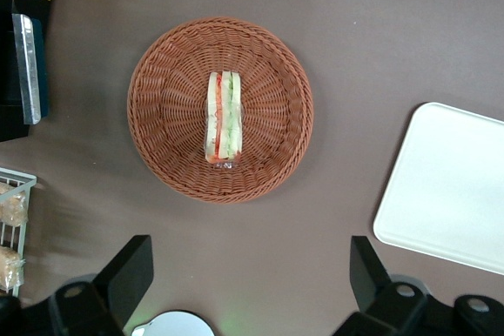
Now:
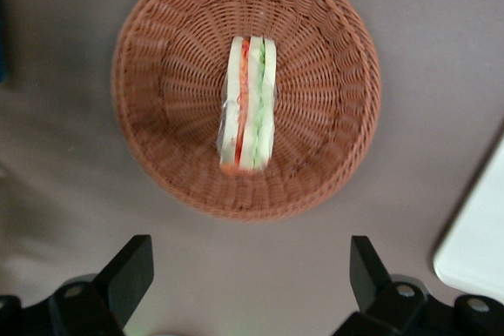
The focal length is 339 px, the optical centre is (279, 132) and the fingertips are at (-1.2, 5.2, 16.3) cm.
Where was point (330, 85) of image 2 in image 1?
[281, 101]
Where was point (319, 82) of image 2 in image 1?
[272, 99]
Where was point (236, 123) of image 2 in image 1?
[215, 129]
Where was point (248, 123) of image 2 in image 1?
[222, 128]
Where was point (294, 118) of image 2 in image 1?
[258, 126]
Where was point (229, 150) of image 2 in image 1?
[211, 146]
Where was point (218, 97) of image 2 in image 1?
[203, 115]
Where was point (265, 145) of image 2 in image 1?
[235, 142]
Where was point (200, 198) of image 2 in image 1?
[194, 188]
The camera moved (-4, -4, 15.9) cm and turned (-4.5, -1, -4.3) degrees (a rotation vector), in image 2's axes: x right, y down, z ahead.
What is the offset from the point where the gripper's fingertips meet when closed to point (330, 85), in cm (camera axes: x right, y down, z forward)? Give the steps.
Match in image 1: (281, 101)
Lens distortion: small
Corrected for the turn = (281, 101) rotated by (4.5, 1, 4.3) degrees = (290, 74)
Shift in x = 290 - 330 = -40 px
Pixels from centre = 290 - 279 = 11 px
Depth = (focal length × move right - pixels from centre × move ahead) / shift = (339 × (-4) - 11 × 15.9) / (-40) = (-1356 - 174.9) / (-40) = -1530.9 / (-40) = 38.3 cm
Right of the camera = (x - centre x) × depth / focal length = (330 - 279) × 38.3 / 339 = 5.8 cm
Down from the camera = (y - centre y) × depth / focal length = (85 - 132) × 38.3 / 339 = -5.3 cm
From the fingertips = (right, down, depth) - fingertips = (5.8, -5.3, 38.3) - (-1.2, 5.2, 16.3) = (7.0, -10.5, 22.0) cm
Between the fingers? no
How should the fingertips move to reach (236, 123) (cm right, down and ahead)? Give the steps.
Match in image 1: (215, 129)
Lens distortion: small
Corrected for the turn = (215, 129) rotated by (4.5, 1, 4.3) degrees = (222, 98)
Shift in y = 98 - 123 = -25 px
Pixels from centre = 98 - 132 = -34 px
Depth = (focal length × move down - pixels from centre × move ahead) / shift = (339 × (-4) - (-34) × 15.9) / (-25) = (-1356 - (-540.6)) / (-25) = -815.4 / (-25) = 32.6 cm
Right of the camera = (x - centre x) × depth / focal length = (236 - 279) × 32.6 / 339 = -4.1 cm
Down from the camera = (y - centre y) × depth / focal length = (123 - 132) × 32.6 / 339 = -0.9 cm
From the fingertips = (right, down, depth) - fingertips = (-4.1, -0.9, 32.6) - (-1.2, 5.2, 16.3) = (-2.9, -6.1, 16.3) cm
Between the fingers? no
